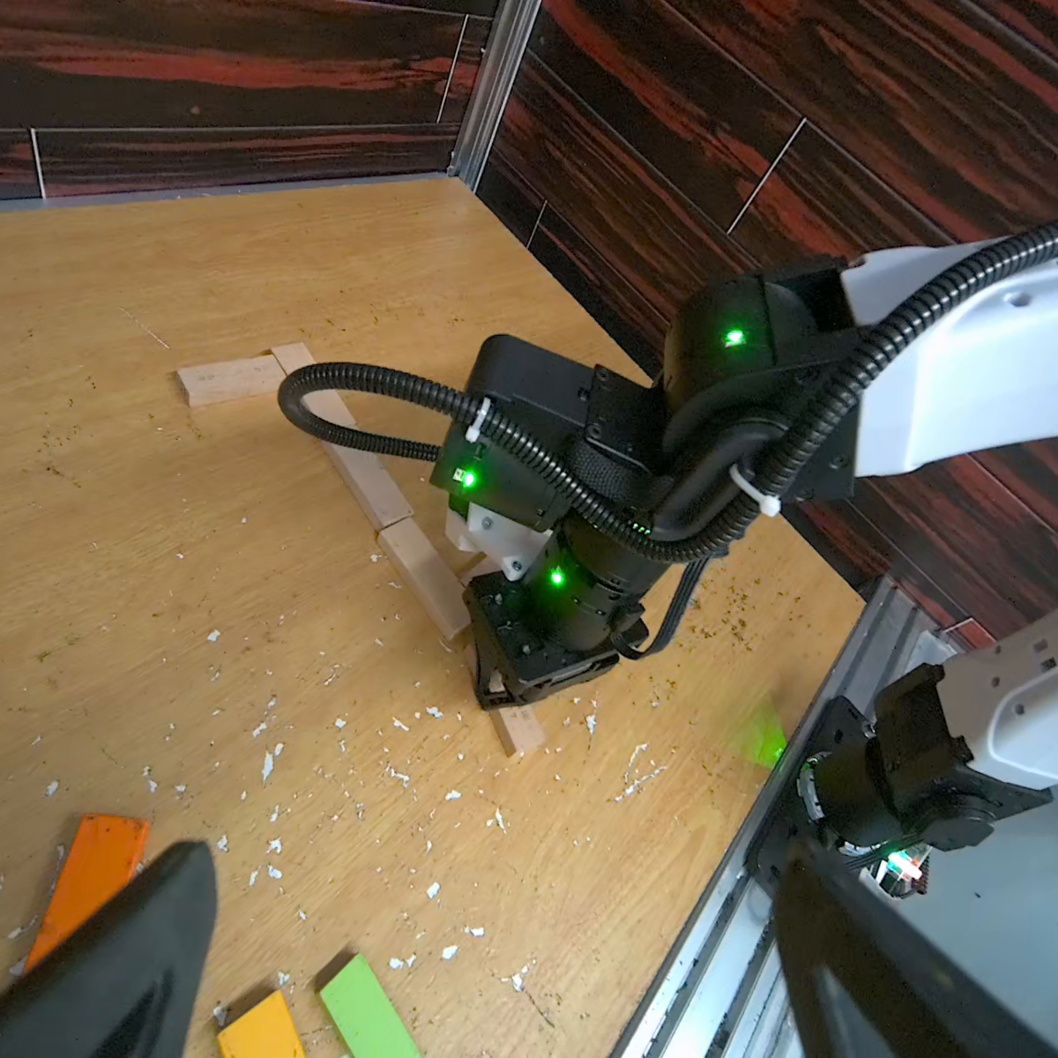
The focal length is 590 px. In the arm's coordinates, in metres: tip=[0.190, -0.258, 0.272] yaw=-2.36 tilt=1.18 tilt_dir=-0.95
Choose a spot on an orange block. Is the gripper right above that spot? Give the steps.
Orange block: at (112, 839)
Going straight down, the gripper lands at: (280, 985)
Error right in the picture: about -0.089 m
Error up in the picture: about 0.051 m
Picture right, in the arm's axes = (cos(yaw), sin(yaw)) = (cos(-2.36), sin(-2.36)) = (-0.710, -0.704)
Picture up, in the arm's axes = (-sin(yaw), cos(yaw)) = (0.704, -0.710)
Move = error right * picture right + error up * picture up = -0.089 * (-0.710, -0.704) + 0.051 * (0.704, -0.710) = (0.099, 0.026) m
Goal = tip + move = (0.190, -0.258) + (0.099, 0.026) = (0.289, -0.232) m
Distance to move = sqrt(0.099^2 + 0.026^2) = 0.102 m
Lined up (within 0.02 m)? 0.102 >= 0.02, so no
